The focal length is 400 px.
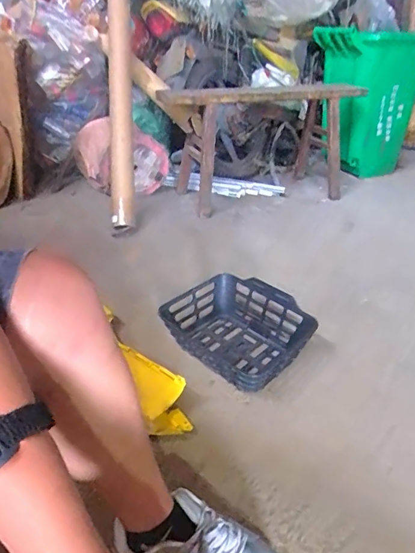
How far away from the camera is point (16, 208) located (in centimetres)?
168.5

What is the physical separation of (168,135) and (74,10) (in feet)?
2.217

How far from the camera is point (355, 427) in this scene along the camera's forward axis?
33.82 inches

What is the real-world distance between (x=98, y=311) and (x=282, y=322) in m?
0.748

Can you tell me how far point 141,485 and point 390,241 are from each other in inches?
54.35

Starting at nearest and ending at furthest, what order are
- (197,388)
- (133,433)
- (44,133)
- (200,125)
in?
(133,433), (197,388), (200,125), (44,133)

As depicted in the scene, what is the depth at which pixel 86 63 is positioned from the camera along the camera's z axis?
1793 mm

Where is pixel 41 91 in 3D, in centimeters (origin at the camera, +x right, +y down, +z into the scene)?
(-74.1, -83.0, 180.7)

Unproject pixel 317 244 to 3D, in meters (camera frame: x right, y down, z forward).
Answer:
(0.464, -0.136, 1.707)

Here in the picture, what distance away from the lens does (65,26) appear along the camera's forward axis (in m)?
1.667

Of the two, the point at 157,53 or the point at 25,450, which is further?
the point at 157,53

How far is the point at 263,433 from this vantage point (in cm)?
84.1

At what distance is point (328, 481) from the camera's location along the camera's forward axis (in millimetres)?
749

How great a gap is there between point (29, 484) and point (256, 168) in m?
2.010

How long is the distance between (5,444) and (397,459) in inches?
29.96

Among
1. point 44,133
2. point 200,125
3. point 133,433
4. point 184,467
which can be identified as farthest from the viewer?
point 44,133

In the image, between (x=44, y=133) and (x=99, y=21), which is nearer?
(x=99, y=21)

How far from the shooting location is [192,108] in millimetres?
1592

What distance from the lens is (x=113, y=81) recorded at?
1.675m

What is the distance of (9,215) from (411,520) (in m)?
1.658

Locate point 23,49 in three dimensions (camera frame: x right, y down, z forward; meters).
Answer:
(-0.780, -0.964, 1.714)

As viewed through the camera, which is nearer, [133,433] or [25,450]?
[25,450]

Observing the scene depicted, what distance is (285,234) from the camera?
1.780 meters
